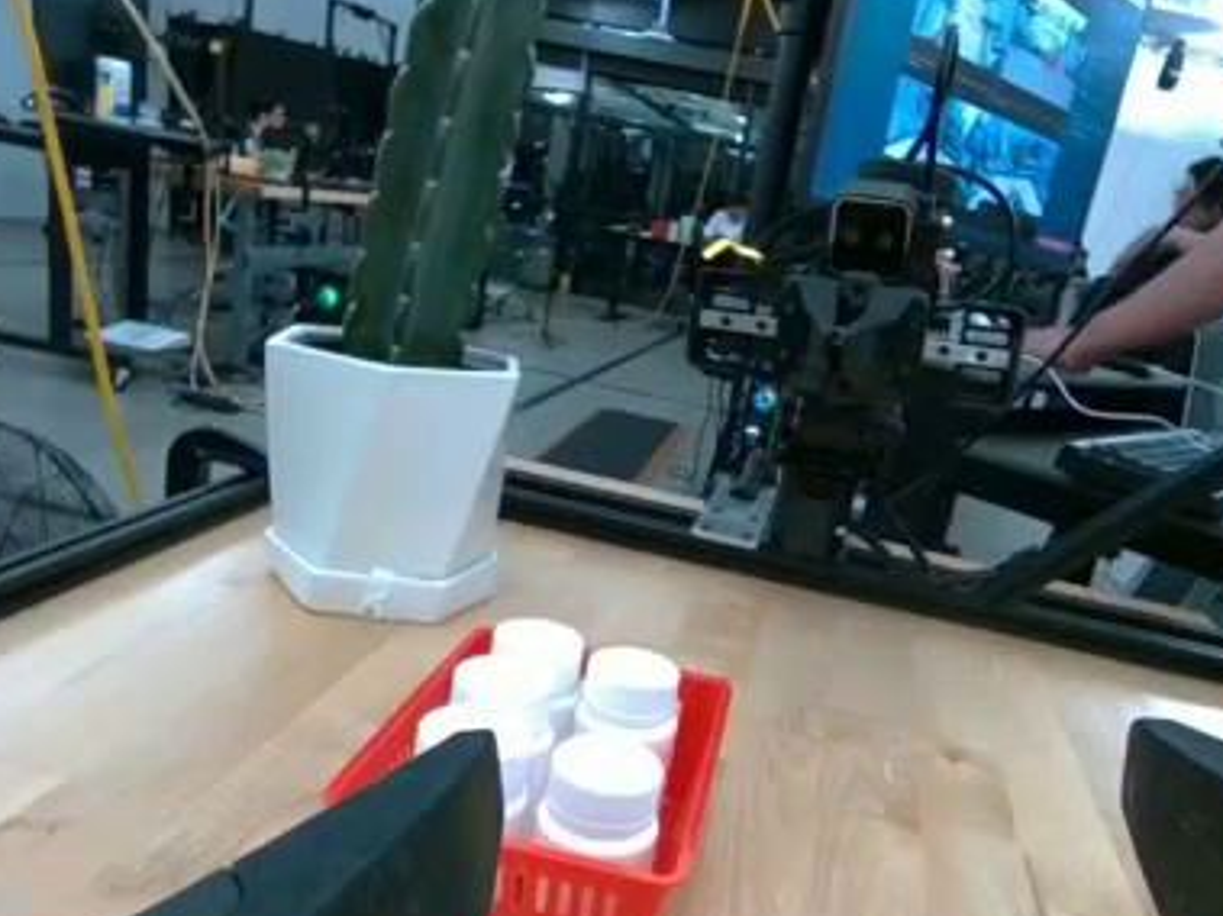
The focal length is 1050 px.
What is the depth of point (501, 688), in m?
0.363
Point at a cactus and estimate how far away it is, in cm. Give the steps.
Location: (463, 79)
Edges: (382, 155), (502, 183)
Apparent span = sqrt((502 - 382)^2 + (183 - 155)^2) = 123 px
True span: about 6.2 cm
Depth = focal length * true span / apparent span = 1050 * 6.2 / 123 = 52.9 cm
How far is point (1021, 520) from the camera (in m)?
1.147
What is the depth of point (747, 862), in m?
0.427
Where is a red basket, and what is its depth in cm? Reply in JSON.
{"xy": [579, 907], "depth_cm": 32.0}
